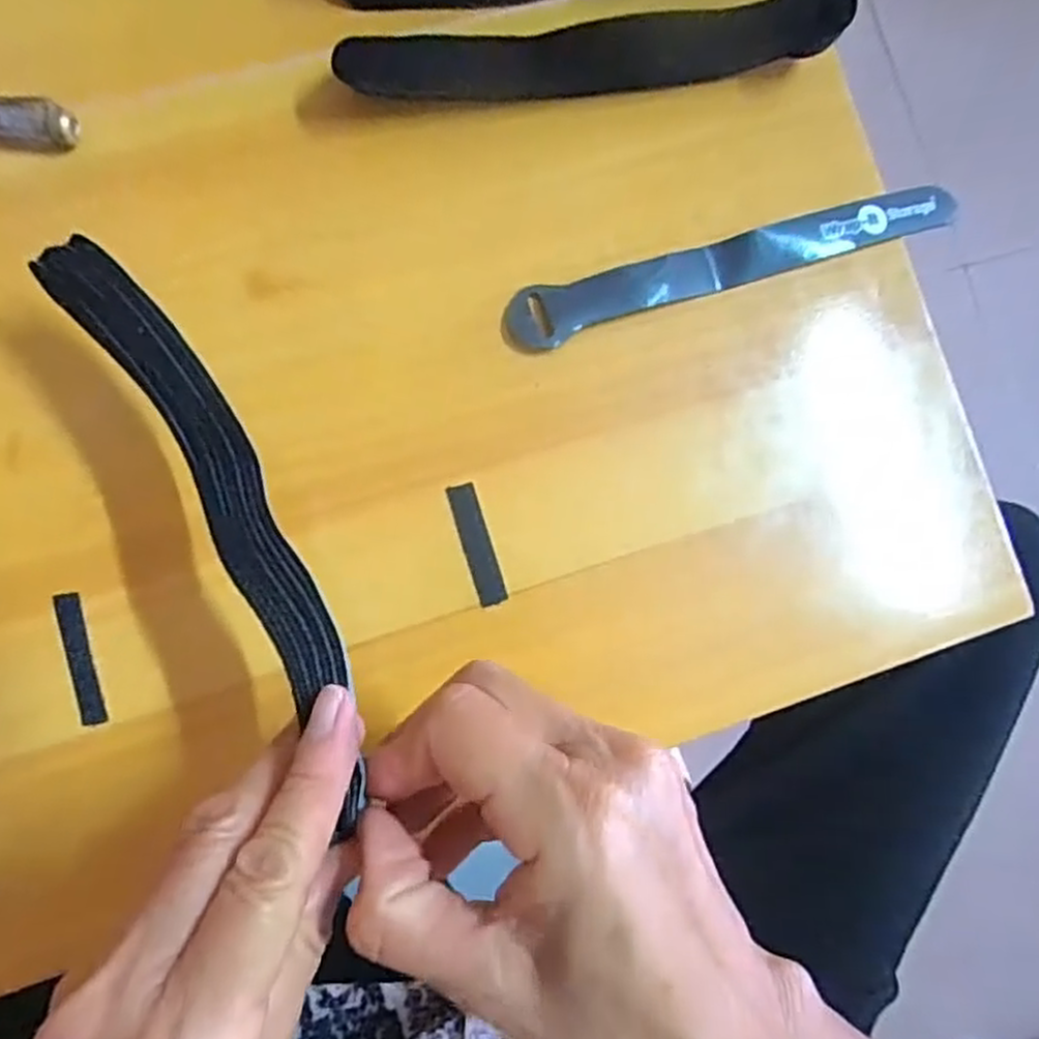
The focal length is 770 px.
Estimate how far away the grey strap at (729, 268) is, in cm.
31.6
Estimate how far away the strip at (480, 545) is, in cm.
29.5
